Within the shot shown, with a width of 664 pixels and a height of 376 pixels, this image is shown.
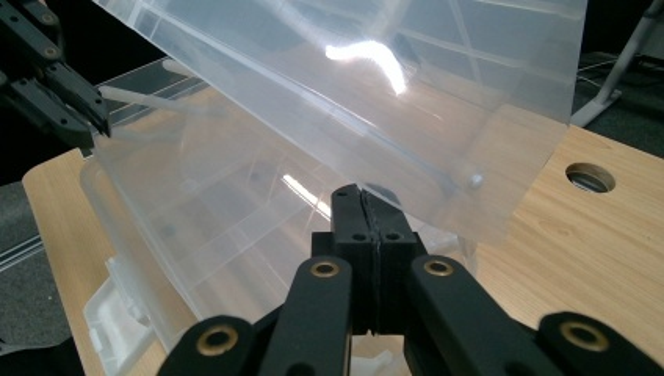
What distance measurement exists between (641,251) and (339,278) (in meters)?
0.393

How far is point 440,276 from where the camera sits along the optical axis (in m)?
0.068

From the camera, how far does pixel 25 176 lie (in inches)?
18.60

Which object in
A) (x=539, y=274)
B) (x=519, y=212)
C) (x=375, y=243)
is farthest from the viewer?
(x=519, y=212)

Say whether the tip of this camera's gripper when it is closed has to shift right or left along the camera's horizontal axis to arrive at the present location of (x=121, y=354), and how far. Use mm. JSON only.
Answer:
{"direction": "left", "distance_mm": 152}

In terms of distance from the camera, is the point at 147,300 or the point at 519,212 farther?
the point at 519,212

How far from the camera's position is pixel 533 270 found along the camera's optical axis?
31.9 centimetres

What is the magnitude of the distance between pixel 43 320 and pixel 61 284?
928mm

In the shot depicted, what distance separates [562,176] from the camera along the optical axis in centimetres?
39.4

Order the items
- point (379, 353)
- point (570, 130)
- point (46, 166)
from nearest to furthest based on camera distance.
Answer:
point (379, 353)
point (570, 130)
point (46, 166)

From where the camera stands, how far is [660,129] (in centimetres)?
135.7

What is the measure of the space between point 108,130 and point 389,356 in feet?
0.856

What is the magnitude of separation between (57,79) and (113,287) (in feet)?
0.489

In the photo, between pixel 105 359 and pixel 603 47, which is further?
pixel 603 47

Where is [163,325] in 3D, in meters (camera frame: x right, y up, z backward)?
(-0.102, -0.083, -0.207)

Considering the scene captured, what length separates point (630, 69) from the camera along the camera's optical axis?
5.364 feet

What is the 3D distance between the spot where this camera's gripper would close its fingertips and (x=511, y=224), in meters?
0.305

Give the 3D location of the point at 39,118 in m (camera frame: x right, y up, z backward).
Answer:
(-0.155, 0.038, -0.180)

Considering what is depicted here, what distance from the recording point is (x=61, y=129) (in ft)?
0.589

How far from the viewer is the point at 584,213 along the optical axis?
1.173ft

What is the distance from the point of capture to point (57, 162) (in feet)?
1.607

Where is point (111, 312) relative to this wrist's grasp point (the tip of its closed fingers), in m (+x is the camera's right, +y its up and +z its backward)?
(-0.170, -0.083, -0.136)

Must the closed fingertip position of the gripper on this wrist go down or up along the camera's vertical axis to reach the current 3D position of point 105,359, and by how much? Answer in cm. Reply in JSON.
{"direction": "down", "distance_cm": 10.8}

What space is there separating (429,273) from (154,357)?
312 mm

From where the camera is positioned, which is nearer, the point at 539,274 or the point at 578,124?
the point at 539,274

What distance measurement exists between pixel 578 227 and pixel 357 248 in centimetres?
36.6

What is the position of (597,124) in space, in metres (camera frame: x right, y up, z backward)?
(1.117, 0.270, -1.411)
